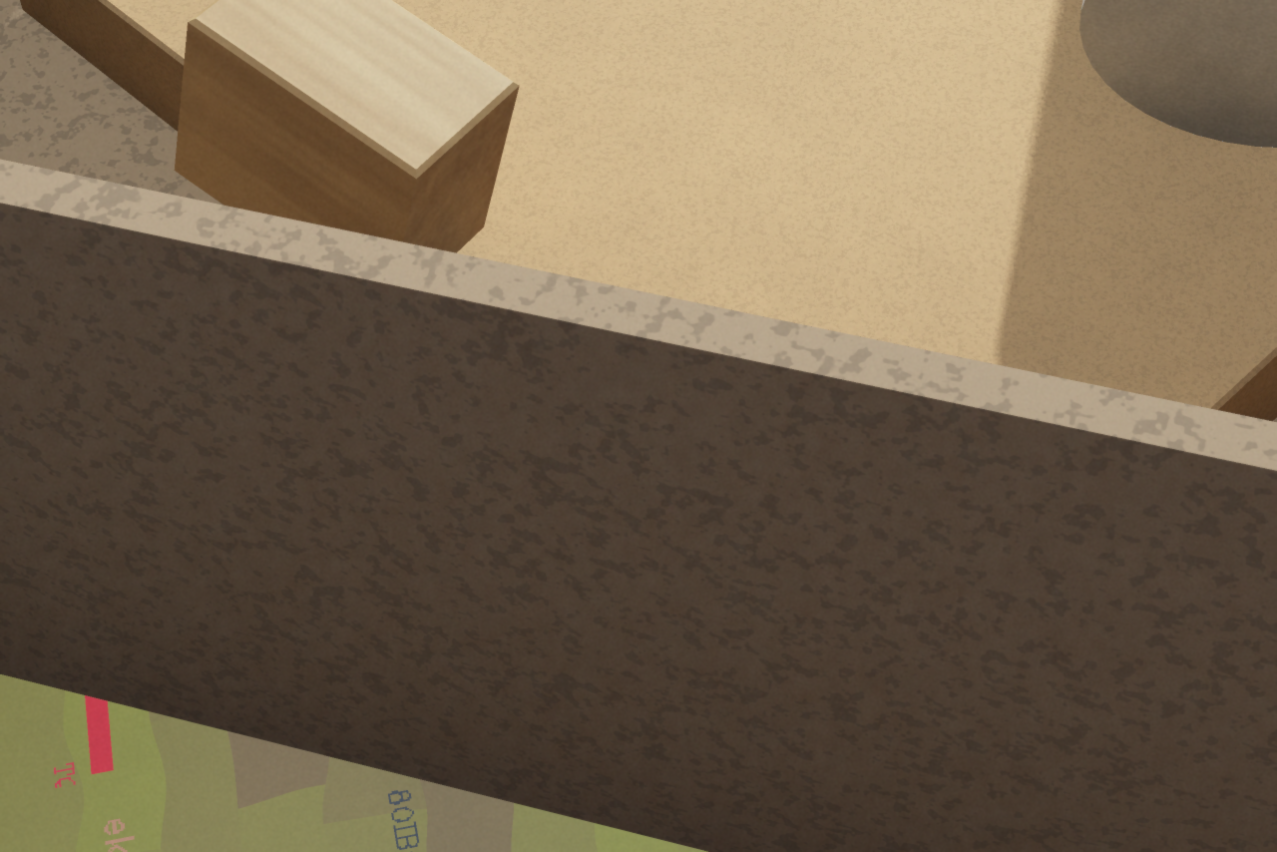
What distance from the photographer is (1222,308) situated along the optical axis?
0.412 meters

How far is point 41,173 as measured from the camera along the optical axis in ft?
1.011

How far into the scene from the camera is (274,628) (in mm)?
367

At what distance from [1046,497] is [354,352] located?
87 millimetres

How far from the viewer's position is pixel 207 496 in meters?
0.344

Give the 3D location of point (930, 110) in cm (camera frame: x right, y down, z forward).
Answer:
(5.2, -5.7, 44.3)

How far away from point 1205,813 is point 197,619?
15.0 cm

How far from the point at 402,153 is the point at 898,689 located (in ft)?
0.371

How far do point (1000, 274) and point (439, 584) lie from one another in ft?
0.411

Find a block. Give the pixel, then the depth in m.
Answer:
(342,118), 0.376 m

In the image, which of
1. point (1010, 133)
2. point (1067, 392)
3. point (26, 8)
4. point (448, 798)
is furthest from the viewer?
point (26, 8)

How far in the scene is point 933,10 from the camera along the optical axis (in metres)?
0.459

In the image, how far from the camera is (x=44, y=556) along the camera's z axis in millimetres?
370

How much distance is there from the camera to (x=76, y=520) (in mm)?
359

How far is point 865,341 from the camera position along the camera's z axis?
0.288m

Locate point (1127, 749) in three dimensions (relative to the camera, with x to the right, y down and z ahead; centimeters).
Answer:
(6.5, 4.3, 32.6)

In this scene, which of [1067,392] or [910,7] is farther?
[910,7]

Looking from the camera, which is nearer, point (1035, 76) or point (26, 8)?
point (1035, 76)
